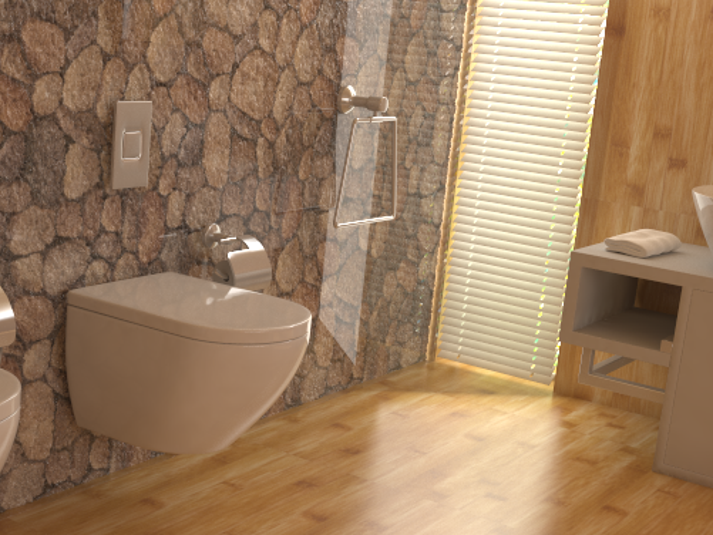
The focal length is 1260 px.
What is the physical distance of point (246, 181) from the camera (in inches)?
131

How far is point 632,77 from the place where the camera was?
3.98 m

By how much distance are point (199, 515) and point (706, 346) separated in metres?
1.45

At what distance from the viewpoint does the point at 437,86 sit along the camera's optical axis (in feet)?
13.5

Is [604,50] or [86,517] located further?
[604,50]

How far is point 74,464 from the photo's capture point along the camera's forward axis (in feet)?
9.70

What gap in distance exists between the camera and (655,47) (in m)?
3.94

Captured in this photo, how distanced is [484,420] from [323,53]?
47.8 inches

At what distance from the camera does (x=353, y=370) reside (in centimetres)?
400

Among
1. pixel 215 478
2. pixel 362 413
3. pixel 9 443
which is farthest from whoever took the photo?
pixel 362 413

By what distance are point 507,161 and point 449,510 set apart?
4.94 ft

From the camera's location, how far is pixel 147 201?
9.87 feet

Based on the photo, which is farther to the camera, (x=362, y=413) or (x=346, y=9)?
(x=362, y=413)

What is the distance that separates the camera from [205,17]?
3.07 meters

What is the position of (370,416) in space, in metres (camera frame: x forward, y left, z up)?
(3.79, -0.04, -0.45)

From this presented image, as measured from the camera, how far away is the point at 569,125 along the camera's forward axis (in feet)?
13.5

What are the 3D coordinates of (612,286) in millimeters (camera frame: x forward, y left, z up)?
(3858, -769, -59)

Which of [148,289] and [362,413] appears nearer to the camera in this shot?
[148,289]

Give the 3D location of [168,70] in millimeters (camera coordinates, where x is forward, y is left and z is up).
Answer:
(2986, 445, 466)

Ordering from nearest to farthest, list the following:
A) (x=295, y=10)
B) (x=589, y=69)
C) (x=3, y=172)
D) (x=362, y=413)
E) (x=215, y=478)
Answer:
(x=3, y=172)
(x=215, y=478)
(x=295, y=10)
(x=362, y=413)
(x=589, y=69)

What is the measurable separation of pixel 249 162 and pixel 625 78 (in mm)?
1332

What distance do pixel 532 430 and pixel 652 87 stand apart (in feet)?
3.65

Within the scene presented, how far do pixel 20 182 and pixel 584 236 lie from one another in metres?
2.07
